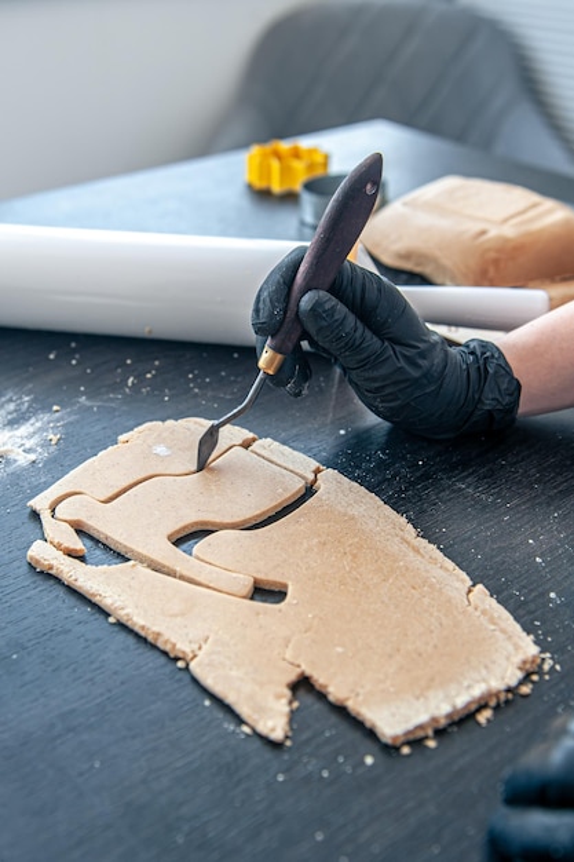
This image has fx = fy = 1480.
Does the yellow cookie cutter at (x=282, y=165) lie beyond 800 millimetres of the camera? Yes
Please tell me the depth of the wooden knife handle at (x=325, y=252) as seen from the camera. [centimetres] It's about 74.2 centimetres away.
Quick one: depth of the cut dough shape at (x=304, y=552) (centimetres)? 72.5 centimetres or so.
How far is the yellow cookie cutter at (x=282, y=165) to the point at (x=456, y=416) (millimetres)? roughly 396 millimetres
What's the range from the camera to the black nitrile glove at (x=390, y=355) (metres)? 0.795 metres, roughly.
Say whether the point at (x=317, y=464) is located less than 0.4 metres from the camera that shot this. No
